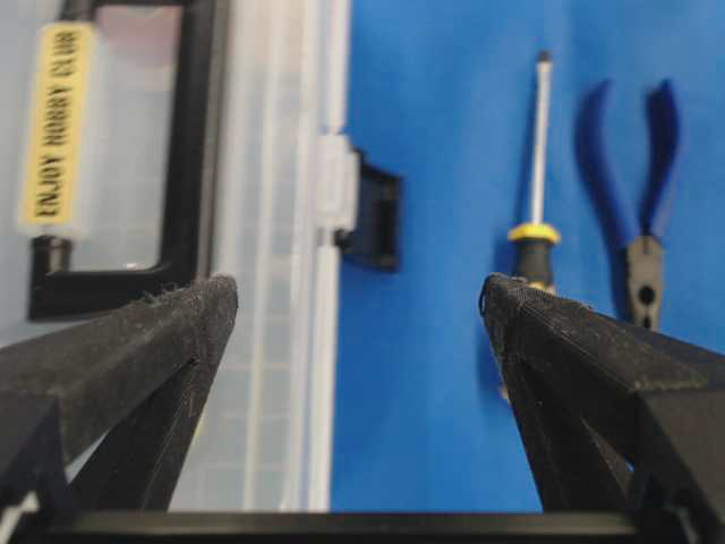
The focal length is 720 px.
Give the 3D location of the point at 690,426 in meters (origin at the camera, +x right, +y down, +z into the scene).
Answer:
(0.042, 0.020, 0.088)

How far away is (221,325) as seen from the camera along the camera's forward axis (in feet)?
0.51

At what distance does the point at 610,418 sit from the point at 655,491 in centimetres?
1.2

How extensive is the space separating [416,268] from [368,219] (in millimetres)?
36

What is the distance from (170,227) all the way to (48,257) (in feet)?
0.13

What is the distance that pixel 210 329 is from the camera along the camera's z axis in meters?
0.15

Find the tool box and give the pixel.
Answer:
(273, 227)

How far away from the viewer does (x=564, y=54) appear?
0.39 meters

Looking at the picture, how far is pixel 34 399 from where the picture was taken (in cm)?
9.2

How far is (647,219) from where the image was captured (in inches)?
14.54

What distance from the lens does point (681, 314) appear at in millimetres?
366

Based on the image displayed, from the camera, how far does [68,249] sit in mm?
234

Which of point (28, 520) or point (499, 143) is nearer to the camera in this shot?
point (28, 520)

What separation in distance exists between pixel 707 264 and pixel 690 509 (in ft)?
1.05

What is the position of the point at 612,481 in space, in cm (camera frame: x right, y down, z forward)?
(4.5, 3.7, 12.3)

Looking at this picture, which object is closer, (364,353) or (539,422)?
(539,422)

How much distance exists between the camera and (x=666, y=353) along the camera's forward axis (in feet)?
0.35

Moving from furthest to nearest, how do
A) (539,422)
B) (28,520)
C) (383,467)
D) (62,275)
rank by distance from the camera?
(383,467) → (62,275) → (539,422) → (28,520)
